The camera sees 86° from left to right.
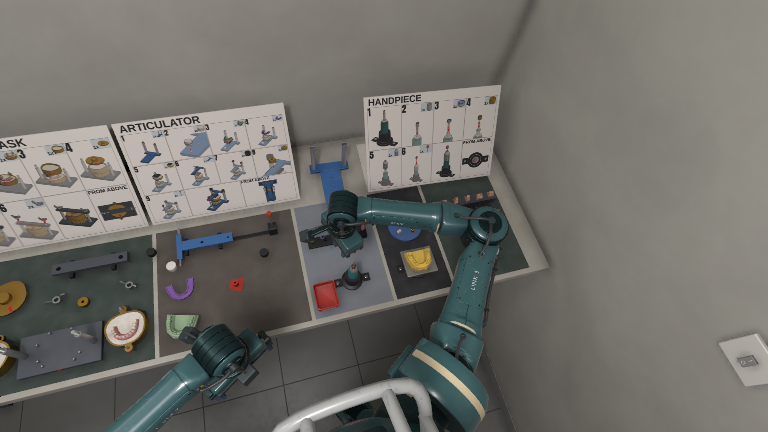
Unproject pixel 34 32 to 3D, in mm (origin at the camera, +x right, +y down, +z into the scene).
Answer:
(-711, -373, 835)

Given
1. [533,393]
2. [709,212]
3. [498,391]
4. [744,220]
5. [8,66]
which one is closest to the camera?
[744,220]

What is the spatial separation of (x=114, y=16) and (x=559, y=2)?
1009mm

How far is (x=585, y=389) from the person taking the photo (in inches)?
47.40

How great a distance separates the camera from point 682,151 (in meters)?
0.78

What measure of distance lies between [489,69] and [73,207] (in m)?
1.25

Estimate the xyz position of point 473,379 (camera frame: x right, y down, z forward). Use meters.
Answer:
(0.143, 0.262, 0.657)

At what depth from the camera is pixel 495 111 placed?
1265 millimetres

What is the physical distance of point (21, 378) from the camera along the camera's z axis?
0.95m

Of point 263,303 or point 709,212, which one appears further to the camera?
point 263,303

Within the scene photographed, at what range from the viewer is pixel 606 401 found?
1.12m

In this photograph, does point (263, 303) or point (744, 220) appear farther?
point (263, 303)

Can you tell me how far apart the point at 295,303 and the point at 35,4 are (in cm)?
84.1

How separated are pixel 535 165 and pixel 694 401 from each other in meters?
0.69

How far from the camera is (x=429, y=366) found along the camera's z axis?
0.66 meters

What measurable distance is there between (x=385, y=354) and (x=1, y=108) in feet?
5.10

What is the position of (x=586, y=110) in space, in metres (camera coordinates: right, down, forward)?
(0.489, -0.255, 0.991)

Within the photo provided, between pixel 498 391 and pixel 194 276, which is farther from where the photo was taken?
pixel 498 391

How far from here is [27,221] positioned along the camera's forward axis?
1.07 m

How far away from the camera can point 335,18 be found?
3.256 ft

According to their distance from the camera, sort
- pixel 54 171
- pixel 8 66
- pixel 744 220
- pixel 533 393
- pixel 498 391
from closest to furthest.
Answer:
pixel 744 220, pixel 8 66, pixel 54 171, pixel 533 393, pixel 498 391

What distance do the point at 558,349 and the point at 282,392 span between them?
1133 millimetres

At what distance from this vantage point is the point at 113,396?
5.507 feet
